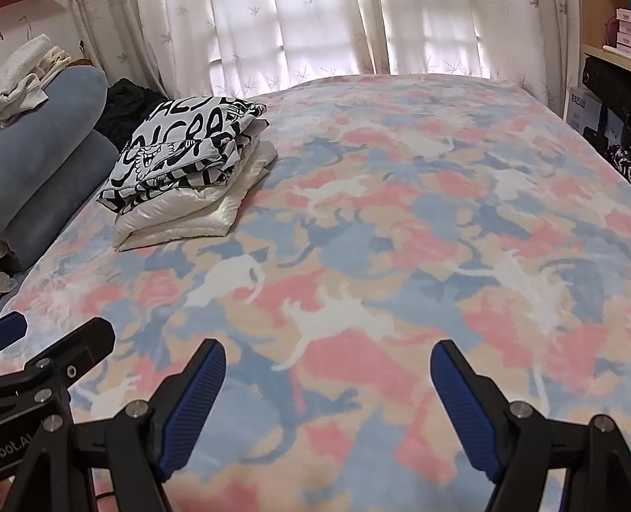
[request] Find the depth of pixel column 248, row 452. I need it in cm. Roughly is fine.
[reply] 26 cm
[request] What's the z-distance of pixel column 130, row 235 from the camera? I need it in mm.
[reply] 567 mm
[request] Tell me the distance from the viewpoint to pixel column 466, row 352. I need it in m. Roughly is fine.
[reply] 0.30 m
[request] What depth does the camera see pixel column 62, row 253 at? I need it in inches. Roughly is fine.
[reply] 25 in
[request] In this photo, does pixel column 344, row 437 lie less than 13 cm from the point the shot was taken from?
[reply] no
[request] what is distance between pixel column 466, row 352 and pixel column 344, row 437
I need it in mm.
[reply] 149 mm
